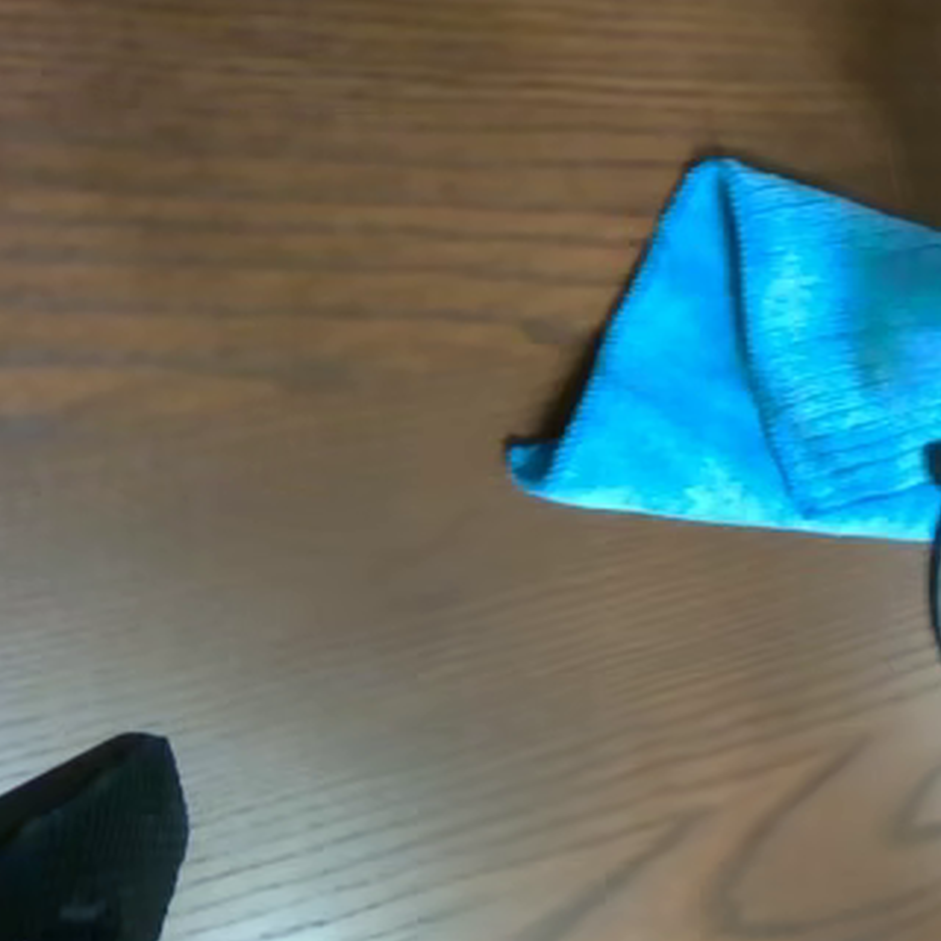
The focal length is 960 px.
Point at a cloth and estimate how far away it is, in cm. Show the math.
Location: (824, 333)
Endpoints: (744, 523), (847, 201)
Size in pixels = √((847 − 744)² + (523 − 201)²) = 338 px
Real size ≈ 13.0 cm
Depth = focal length × real size / size in pixels = 960 × 13.0 / 338 = 36.9 cm
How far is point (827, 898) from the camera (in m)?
0.396
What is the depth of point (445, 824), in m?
0.316
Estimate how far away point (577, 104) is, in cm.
32.8
